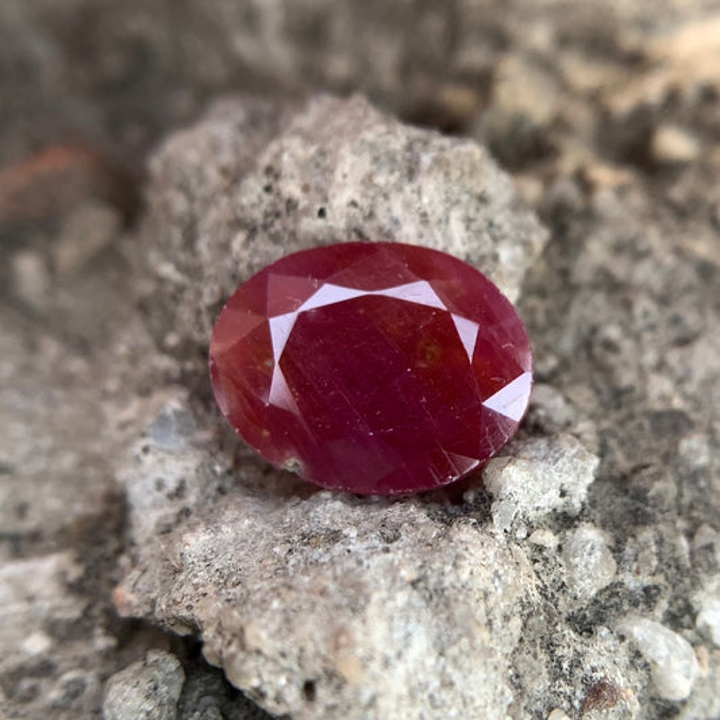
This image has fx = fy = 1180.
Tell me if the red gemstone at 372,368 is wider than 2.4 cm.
No.
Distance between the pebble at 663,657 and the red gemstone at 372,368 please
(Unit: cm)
Roughly 1.6 cm.
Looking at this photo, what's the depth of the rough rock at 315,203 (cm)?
Roughly 5.2 cm.
